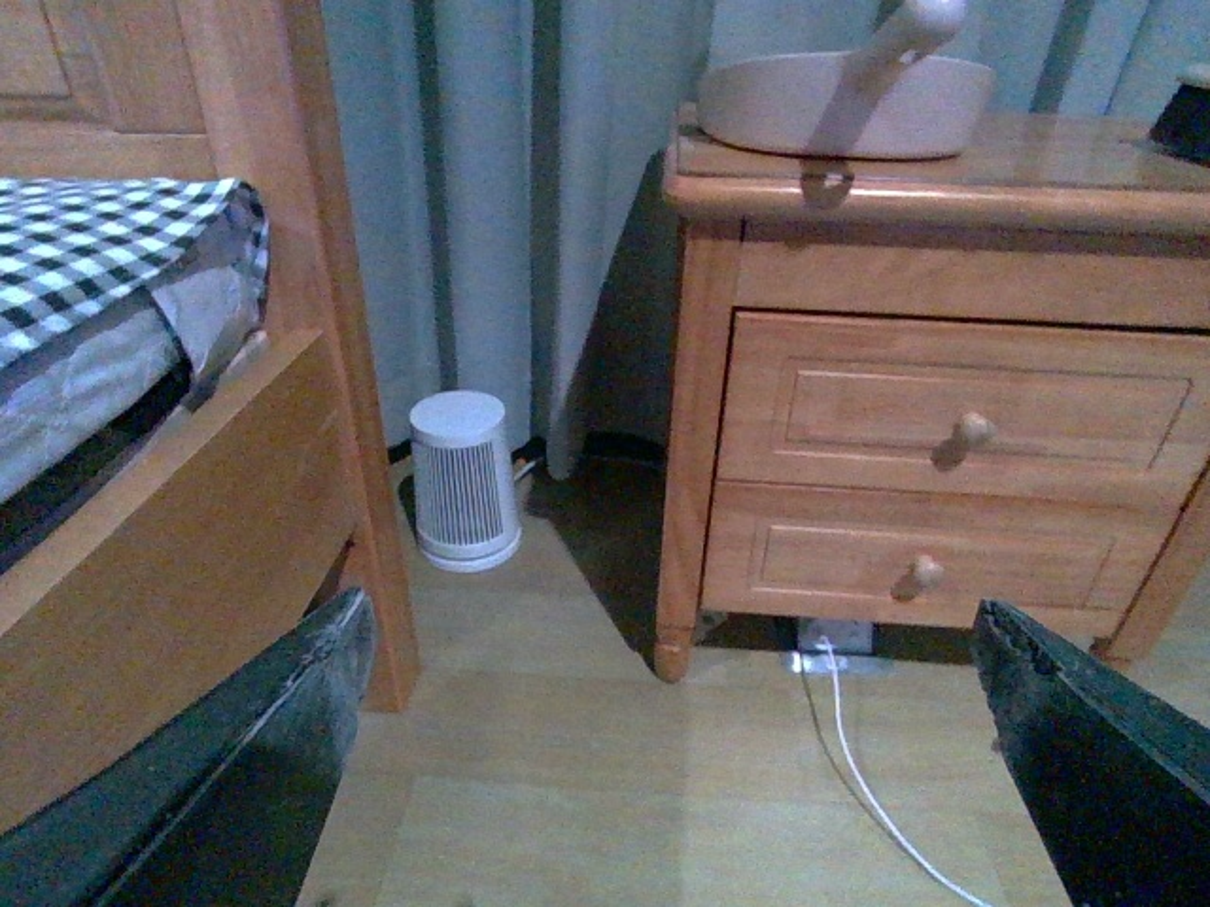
The width of the small white ribbed appliance is 4.6 inches.
The estimate for the length of the small white ribbed appliance is 8.7 inches.
